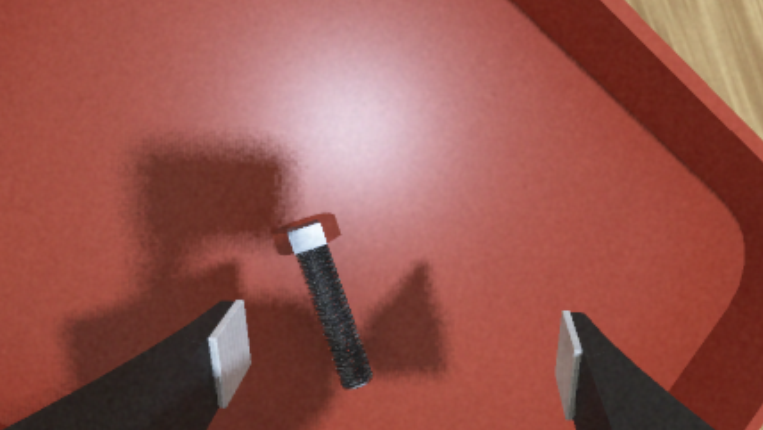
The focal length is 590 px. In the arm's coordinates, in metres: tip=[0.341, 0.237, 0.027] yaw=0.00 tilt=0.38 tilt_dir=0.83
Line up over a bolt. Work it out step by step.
Bolt: at (327, 293)
Going straight down, the gripper lands at: (357, 256)
Error right in the picture ≈ -0.011 m
Error up in the picture ≈ -0.010 m
Picture right, in the arm's axes = (cos(yaw), sin(yaw)) = (cos(0.00), sin(0.00)) = (1.000, 0.000)
Picture up, in the arm's axes = (-sin(yaw), cos(yaw)) = (0.000, 1.000)
Move = error right × picture right + error up × picture up = -0.011 × (1.000, 0.000) + (-0.010) × (0.000, 1.000) = (-0.011, -0.010) m
Goal = tip + move = (0.341, 0.237) + (-0.011, -0.010) = (0.330, 0.227) m
Distance to move = √((-0.011)² + (-0.010)²) = 0.015 m
Lined up before the move (within 0.02 m)? 0.015 < 0.02, so yes
